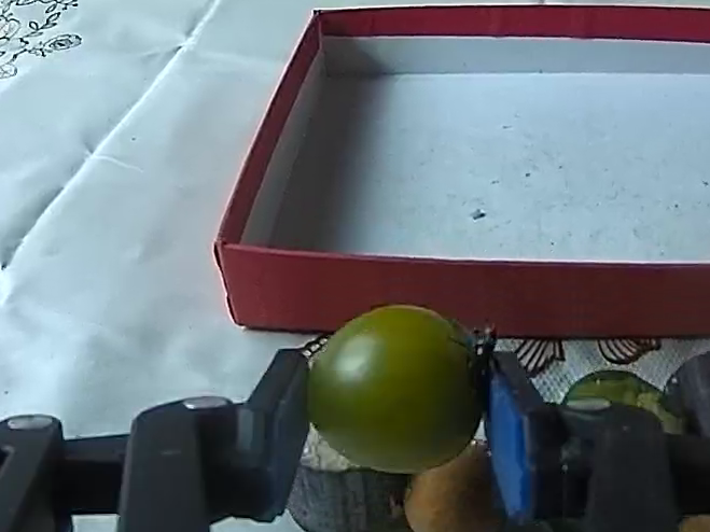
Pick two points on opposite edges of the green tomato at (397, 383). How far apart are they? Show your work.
Physical size ~ 3.1 cm
Opposite edges: (385, 473), (409, 306)
Size in pixels = sqrt((409 - 385)**2 + (473 - 306)**2) = 169 px
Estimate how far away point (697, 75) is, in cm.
37.6
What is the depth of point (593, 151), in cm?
32.6
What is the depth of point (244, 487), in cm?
9.9
